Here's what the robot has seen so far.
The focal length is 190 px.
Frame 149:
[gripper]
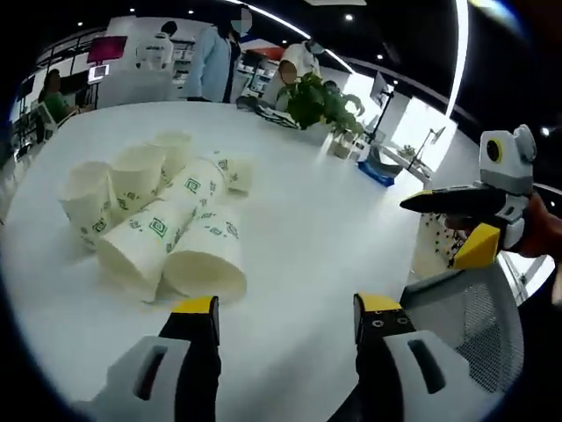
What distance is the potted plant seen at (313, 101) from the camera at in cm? 61.9
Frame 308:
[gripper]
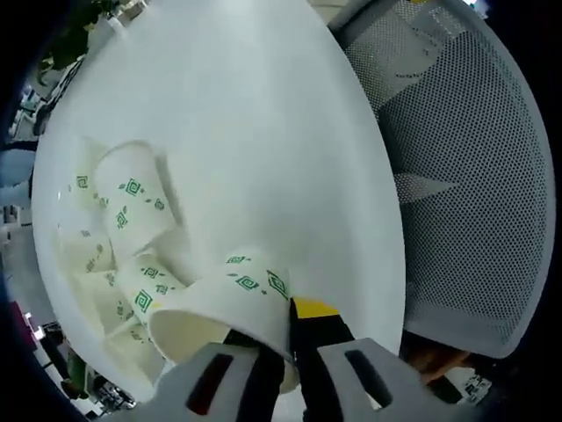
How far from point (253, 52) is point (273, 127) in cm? 11.4
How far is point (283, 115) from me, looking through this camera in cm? 16.1
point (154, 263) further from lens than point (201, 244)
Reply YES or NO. NO
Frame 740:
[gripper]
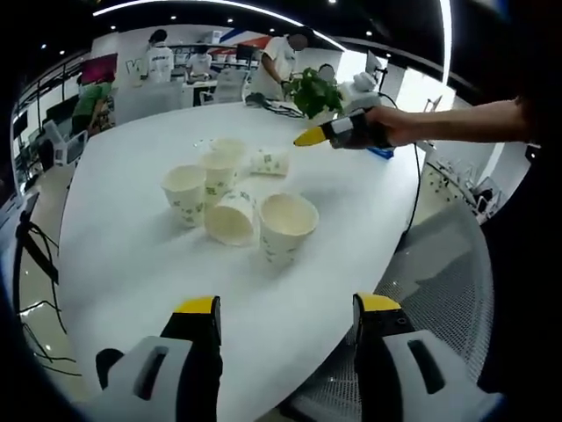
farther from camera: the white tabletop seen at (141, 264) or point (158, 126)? point (158, 126)
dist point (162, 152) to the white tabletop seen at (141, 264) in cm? 38.5
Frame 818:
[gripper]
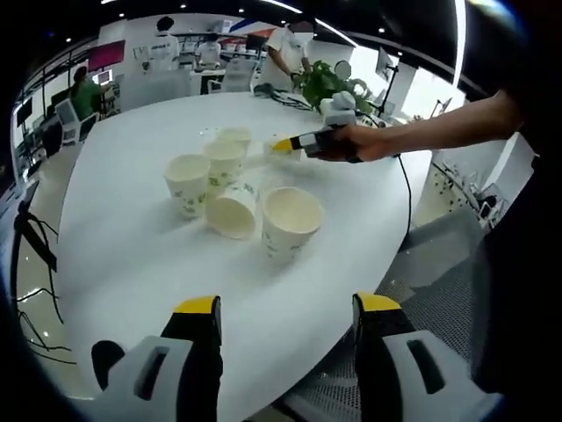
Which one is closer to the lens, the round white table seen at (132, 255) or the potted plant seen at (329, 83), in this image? round white table
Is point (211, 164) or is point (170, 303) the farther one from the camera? point (211, 164)
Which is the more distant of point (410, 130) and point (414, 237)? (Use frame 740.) point (414, 237)
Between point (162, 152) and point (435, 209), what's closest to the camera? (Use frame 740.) point (162, 152)
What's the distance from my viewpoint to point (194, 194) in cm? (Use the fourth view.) 24.2
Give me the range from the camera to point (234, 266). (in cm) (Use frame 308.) 9.4
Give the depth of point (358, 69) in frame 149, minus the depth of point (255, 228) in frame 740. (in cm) 372.6
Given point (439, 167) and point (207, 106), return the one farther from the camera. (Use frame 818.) point (439, 167)
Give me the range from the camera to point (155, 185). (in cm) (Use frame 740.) 34.1
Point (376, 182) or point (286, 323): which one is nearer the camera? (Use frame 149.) point (286, 323)
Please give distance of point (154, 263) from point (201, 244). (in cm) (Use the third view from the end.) 5.1
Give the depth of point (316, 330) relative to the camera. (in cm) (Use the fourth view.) 19.9
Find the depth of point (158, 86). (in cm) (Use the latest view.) 65.7
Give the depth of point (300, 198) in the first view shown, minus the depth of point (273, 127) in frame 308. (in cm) 20.5
